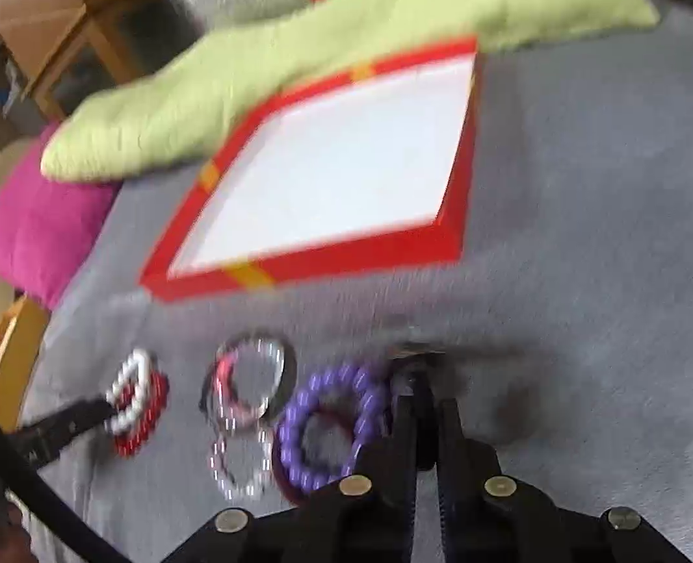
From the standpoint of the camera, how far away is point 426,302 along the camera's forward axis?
182 mm

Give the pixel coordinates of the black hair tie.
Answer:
[414, 365]

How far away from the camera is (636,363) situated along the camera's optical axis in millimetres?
116

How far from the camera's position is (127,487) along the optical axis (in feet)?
0.693

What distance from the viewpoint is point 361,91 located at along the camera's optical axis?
0.378 m

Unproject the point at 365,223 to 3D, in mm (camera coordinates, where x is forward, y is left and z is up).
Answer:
(234, -10, 34)

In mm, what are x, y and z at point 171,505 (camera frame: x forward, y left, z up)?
(184, 105, -121)

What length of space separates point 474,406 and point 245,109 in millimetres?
419

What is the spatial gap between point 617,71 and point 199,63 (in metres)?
0.621

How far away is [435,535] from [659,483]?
0.264 ft

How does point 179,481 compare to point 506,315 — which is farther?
point 179,481

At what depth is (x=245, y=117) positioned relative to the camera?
0.440m

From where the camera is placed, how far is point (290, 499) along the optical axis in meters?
0.148

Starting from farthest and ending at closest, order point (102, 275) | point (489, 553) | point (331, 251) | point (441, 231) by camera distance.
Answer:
point (102, 275)
point (331, 251)
point (441, 231)
point (489, 553)

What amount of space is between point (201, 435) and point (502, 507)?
184 mm

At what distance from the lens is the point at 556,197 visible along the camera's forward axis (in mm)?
186

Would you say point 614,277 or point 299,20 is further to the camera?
point 299,20

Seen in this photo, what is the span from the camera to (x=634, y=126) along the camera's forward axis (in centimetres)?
19.2

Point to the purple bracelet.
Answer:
(329,425)
